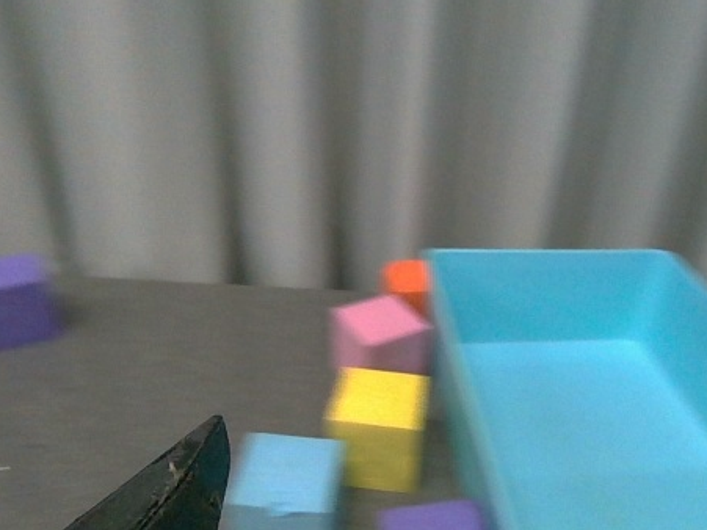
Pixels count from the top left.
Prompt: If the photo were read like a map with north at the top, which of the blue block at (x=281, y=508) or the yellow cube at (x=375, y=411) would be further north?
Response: the yellow cube

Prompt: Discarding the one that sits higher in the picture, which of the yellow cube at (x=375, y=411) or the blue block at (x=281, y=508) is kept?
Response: the blue block

